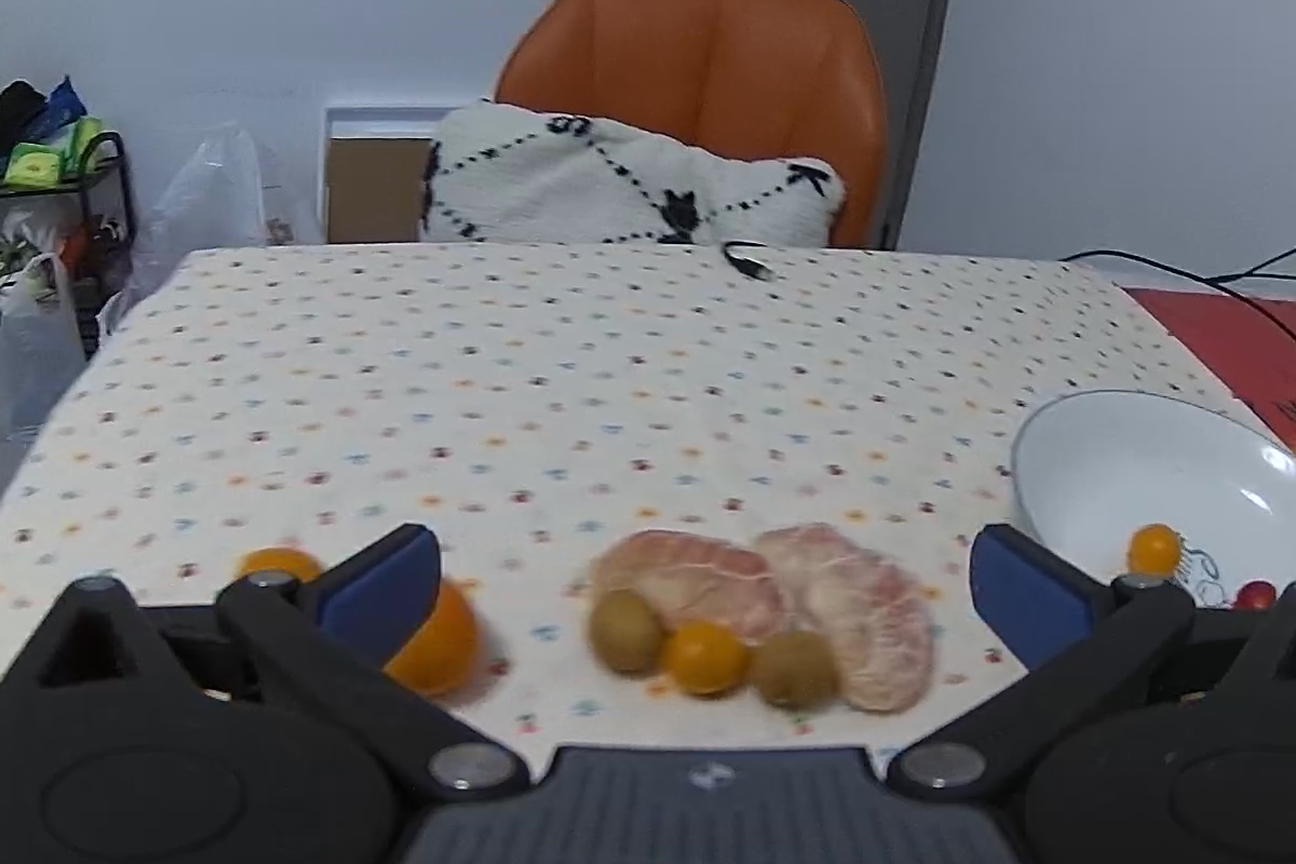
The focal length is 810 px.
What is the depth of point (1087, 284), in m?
0.597
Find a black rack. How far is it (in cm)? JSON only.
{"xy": [90, 298], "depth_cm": 134.7}
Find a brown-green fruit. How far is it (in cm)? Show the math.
Location: (623, 630)
Edge pixels: (589, 622), (662, 642)
Apparent span = sqrt((662 - 589)**2 + (642 - 622)**2) = 76 px
Physical span ~ 2.4 cm
Depth = focal length * physical span / apparent span = 810 * 2.4 / 76 = 25.6 cm
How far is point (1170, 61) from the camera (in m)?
1.052
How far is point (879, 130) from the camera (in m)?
0.866
